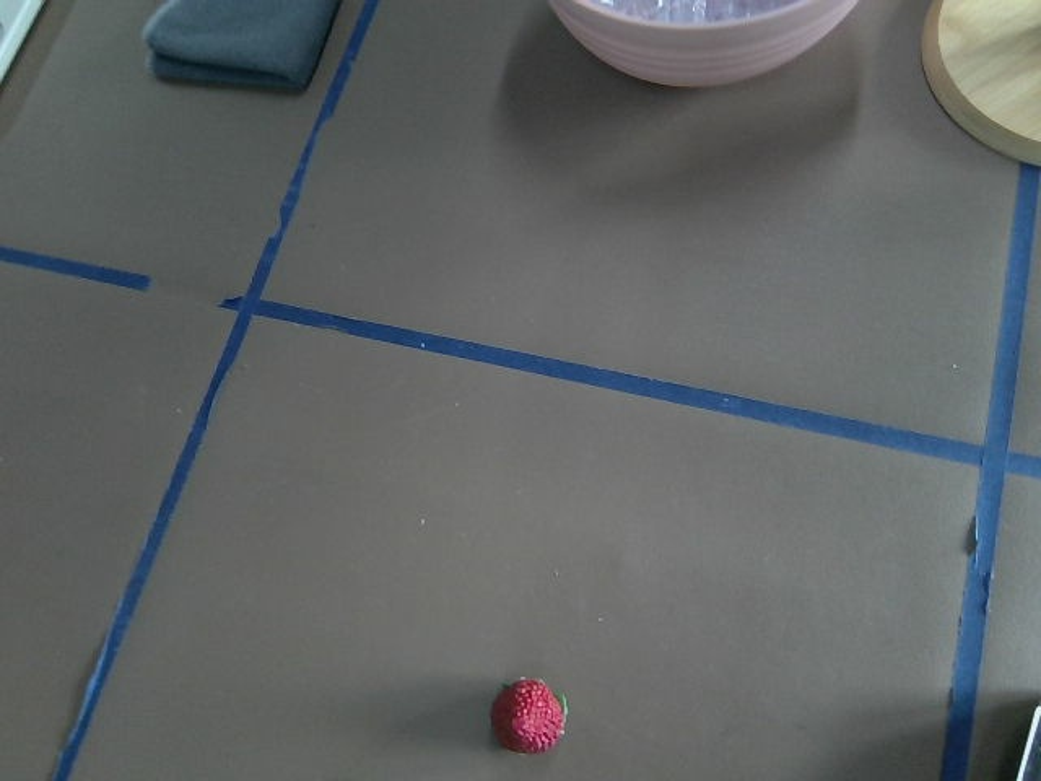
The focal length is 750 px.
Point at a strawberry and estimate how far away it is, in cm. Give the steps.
Location: (529, 715)
Opposite edges: (492, 715), (565, 715)
Apparent size = 565 - 492 = 73 px
Actual size ≈ 3.3 cm
Depth = focal length · actual size / apparent size = 750 · 3.3 / 73 = 33.9 cm
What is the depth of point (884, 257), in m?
0.38
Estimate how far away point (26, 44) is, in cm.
54.3
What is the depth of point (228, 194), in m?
0.47
